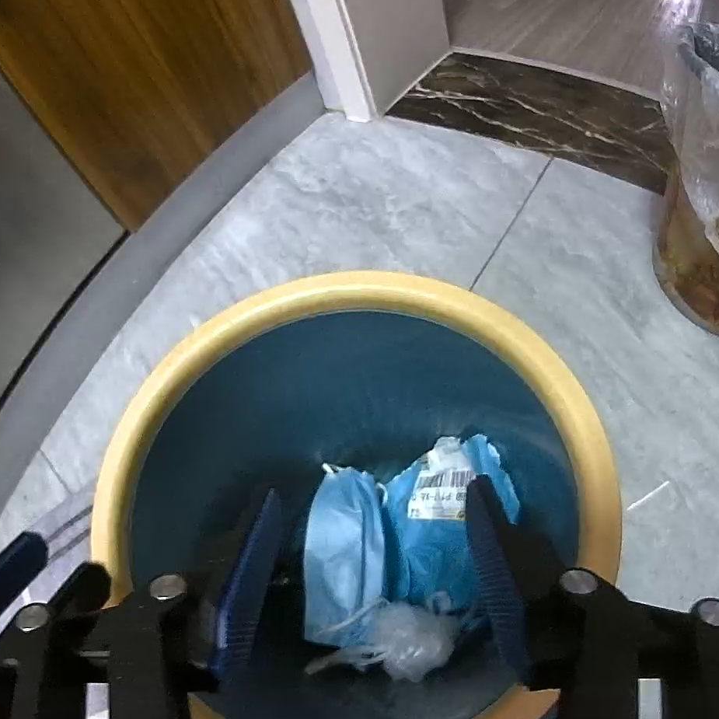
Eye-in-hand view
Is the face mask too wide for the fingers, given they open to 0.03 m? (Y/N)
Y
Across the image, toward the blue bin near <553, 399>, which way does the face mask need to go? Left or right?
Right
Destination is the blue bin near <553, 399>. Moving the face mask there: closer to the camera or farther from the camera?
Closer
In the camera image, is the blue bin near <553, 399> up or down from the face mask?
Up
